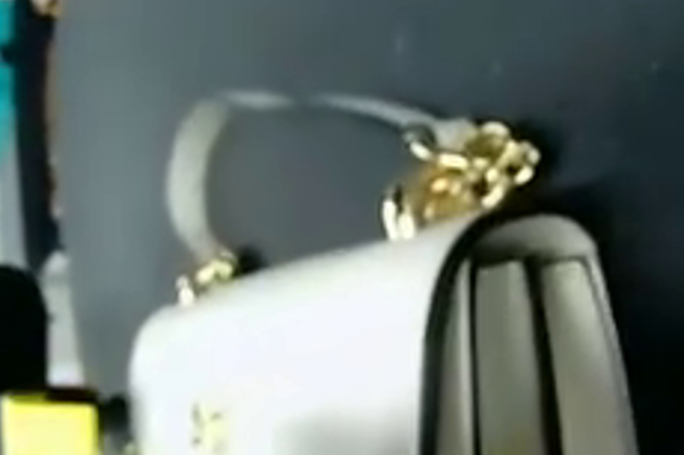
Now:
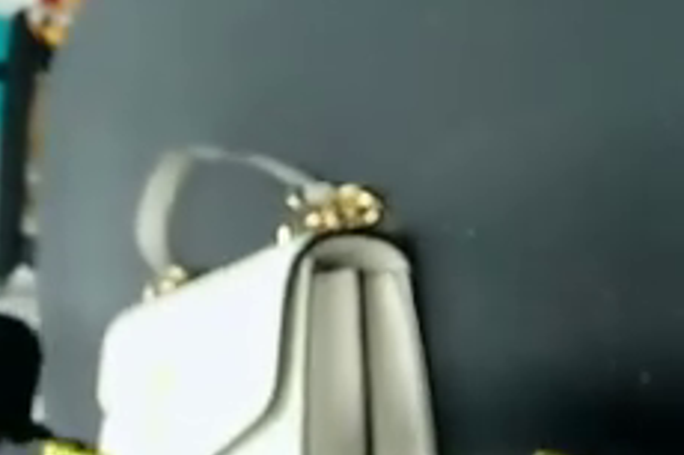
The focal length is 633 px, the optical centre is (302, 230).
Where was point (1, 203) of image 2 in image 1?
[26, 190]
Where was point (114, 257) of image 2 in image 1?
[142, 229]
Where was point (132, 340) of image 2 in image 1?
[177, 355]
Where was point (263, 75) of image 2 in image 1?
out of view
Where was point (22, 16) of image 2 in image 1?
out of view
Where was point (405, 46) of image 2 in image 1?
out of view
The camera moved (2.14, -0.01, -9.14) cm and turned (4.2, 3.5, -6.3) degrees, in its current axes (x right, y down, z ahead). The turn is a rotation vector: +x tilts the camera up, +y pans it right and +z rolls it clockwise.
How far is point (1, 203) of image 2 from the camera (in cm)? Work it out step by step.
In image 1: (26, 190)
Lens distortion: too large to triangulate
Estimated depth: about 132.6 cm
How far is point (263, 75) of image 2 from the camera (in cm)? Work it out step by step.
In image 1: out of view, so can't triangulate
Estimated depth: about 30.6 cm
